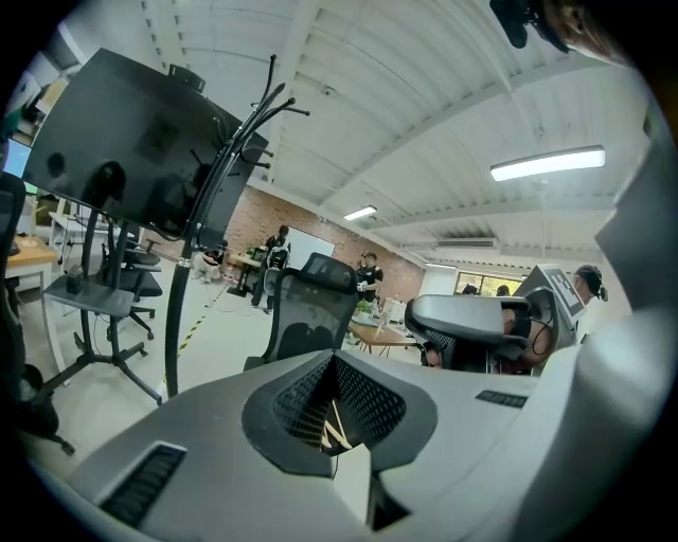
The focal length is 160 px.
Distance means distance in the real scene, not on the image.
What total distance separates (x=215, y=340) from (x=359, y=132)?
10.126 feet

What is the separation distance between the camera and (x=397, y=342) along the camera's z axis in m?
1.163

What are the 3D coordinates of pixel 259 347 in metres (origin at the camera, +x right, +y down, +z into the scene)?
(-0.872, 0.934, 1.605)

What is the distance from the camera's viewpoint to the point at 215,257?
3.026 meters

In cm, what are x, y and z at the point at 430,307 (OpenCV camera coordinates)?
(7.3, 3.2, 11.0)

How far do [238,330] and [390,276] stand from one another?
16.442 ft

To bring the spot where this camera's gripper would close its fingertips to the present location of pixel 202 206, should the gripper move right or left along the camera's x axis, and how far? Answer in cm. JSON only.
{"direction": "left", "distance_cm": 41.0}

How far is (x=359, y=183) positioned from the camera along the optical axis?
10.042 feet

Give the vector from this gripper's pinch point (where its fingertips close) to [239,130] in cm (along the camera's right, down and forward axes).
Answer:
(-32.3, -49.9, 27.4)

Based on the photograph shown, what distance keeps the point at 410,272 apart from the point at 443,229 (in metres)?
2.734

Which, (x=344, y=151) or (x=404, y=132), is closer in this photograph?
(x=404, y=132)

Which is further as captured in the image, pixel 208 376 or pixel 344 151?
pixel 344 151

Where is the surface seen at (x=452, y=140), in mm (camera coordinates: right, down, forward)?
(1376, -1481, 1336)

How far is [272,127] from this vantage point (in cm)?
182.5

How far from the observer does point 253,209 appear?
12.291ft

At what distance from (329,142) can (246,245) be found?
9.793 ft

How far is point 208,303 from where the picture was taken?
205.8 centimetres

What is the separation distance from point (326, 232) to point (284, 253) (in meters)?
2.133

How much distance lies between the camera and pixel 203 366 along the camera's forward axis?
3.201 feet

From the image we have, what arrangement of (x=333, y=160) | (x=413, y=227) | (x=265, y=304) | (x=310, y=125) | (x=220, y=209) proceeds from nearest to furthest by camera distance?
(x=220, y=209)
(x=310, y=125)
(x=333, y=160)
(x=265, y=304)
(x=413, y=227)

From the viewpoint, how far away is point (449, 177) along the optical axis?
195.9 centimetres

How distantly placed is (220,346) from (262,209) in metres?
3.496

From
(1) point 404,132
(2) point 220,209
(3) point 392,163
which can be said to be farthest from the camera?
(3) point 392,163

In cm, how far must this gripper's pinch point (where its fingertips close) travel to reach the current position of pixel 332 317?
83.5

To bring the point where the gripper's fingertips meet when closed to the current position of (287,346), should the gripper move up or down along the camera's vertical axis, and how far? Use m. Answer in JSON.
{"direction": "down", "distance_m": 0.371}

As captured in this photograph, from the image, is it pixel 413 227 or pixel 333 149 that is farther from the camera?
pixel 413 227

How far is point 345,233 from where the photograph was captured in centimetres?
486.1
